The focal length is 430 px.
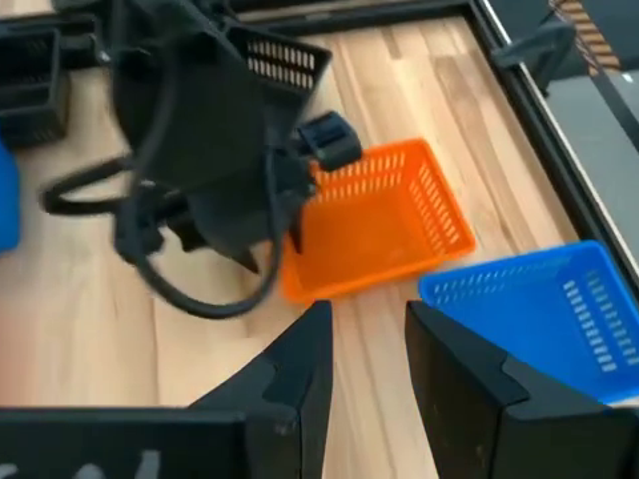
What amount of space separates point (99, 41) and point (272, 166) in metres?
0.36

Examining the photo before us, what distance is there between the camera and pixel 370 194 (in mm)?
412

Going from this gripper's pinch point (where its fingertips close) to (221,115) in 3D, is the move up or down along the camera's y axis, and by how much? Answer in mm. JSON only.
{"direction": "up", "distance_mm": 76}

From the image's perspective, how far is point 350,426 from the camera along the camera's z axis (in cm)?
32.9

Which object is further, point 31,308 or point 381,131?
point 381,131

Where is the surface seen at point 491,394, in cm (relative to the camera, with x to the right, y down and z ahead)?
(2.5, 2.2, 6.1)

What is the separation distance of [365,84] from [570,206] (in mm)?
250

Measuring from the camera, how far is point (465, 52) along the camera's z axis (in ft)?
1.66

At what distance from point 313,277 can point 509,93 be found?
306 millimetres

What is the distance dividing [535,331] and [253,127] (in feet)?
0.96

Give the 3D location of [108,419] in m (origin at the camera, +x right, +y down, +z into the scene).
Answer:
(-0.017, 0.015, 0.035)

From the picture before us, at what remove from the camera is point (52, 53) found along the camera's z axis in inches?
18.51

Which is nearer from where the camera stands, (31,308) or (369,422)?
(369,422)

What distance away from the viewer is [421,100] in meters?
0.47

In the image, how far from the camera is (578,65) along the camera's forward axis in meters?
1.66

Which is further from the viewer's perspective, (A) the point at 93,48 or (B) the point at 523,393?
(A) the point at 93,48

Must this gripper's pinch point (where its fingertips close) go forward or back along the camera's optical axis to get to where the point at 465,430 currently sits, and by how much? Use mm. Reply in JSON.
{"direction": "back", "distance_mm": 38}

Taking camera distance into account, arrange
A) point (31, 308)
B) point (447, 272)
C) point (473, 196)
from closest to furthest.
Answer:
1. point (447, 272)
2. point (31, 308)
3. point (473, 196)

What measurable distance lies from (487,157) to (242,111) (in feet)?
1.05

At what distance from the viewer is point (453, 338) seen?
0.268 ft

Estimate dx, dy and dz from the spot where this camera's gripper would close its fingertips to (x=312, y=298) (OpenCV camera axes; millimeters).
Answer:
(-20, 28, 238)

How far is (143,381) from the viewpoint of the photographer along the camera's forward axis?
344 mm

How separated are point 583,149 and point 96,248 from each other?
1598mm

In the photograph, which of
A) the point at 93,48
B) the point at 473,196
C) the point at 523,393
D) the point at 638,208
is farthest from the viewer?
the point at 638,208

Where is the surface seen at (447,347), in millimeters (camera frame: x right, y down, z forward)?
(23, 20, 78)

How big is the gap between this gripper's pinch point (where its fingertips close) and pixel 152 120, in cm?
13.8

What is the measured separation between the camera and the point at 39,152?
0.44 m
